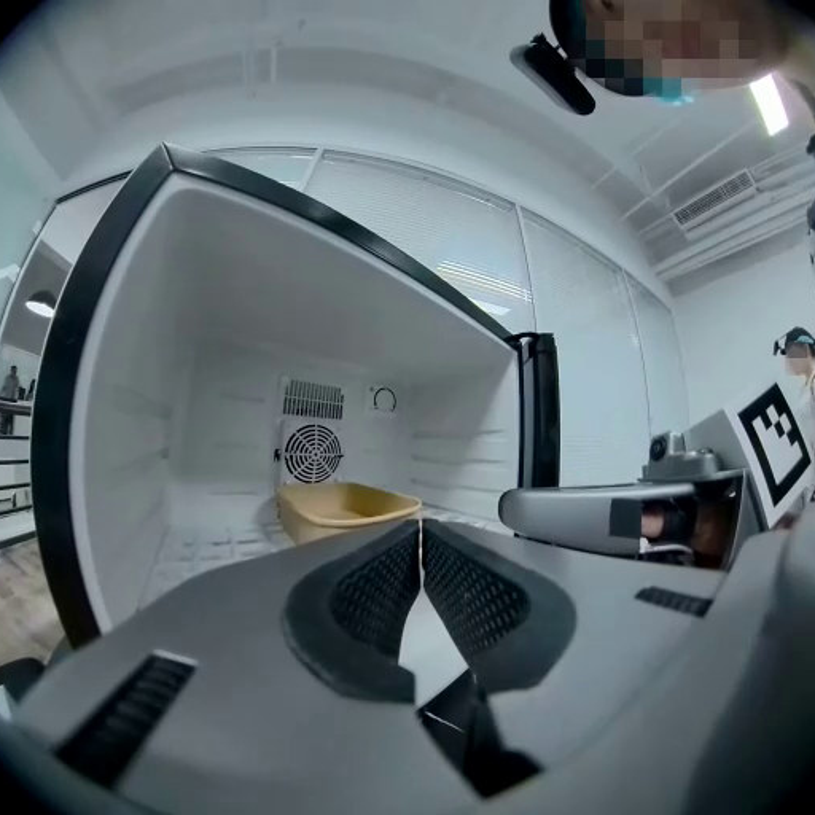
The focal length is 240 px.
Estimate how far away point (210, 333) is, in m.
0.222
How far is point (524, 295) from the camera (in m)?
1.002
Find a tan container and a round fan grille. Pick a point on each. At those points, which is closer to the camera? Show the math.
Tan container: pixel (323, 519), depth ≈ 17.0 cm
Round fan grille: pixel (312, 454), depth ≈ 30.6 cm
Comparison: 17.0 < 30.6
Closer: tan container
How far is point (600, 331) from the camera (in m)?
1.161
